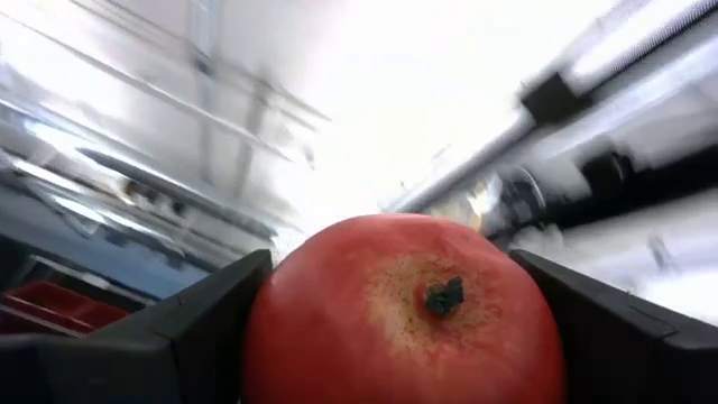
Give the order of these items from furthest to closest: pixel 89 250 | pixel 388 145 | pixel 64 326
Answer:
pixel 89 250 > pixel 64 326 > pixel 388 145

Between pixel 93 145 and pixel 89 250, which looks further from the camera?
pixel 89 250

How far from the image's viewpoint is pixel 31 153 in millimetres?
4701

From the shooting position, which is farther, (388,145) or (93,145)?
(93,145)

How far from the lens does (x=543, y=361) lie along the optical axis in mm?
71

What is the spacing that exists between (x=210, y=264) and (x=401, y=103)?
3.96 m

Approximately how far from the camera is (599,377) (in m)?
0.07

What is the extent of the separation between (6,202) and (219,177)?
304.3 centimetres

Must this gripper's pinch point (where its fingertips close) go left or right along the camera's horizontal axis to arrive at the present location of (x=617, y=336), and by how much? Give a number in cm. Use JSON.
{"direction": "right", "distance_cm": 3.8}

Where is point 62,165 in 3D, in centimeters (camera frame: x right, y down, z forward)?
(-404.5, -54.3, 485.0)

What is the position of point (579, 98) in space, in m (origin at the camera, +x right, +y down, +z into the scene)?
(0.567, -0.280, 0.939)

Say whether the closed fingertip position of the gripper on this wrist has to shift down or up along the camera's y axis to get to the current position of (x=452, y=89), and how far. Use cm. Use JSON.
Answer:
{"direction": "up", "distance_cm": 76.3}

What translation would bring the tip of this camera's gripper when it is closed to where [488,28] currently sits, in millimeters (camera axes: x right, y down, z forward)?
(673, -973, 1833)

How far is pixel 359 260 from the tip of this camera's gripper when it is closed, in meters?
0.04

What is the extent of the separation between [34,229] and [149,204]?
1.41 metres

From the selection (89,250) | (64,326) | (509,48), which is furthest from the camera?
(89,250)

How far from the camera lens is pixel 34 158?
4716 millimetres

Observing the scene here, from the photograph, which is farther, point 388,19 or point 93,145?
point 93,145

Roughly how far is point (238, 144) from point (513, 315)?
3.80 meters

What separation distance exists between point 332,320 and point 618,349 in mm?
54

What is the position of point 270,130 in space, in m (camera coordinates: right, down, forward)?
(-0.821, -0.678, 3.281)

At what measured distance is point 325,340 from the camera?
0.223 feet

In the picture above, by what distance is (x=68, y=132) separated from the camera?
13.755ft

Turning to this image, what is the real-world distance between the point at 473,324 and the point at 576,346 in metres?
0.03

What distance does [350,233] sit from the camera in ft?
0.27

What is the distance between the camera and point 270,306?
0.08 meters

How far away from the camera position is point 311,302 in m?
0.07
